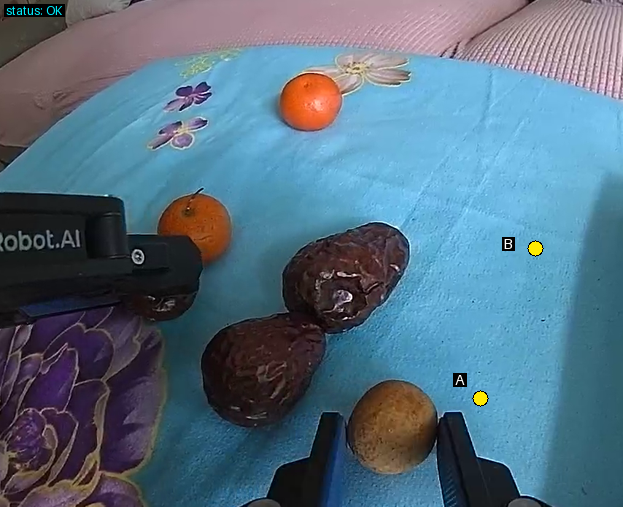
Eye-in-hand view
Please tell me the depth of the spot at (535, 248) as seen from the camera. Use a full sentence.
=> From the viewpoint of this photo, the spot at (535, 248) is 168 millimetres away.
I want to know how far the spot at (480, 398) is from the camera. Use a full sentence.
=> From the look of it, the spot at (480, 398) is 126 millimetres from the camera.
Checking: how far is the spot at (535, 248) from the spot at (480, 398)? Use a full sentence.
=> Taking depth into account, the spot at (535, 248) and the spot at (480, 398) are 75 millimetres apart.
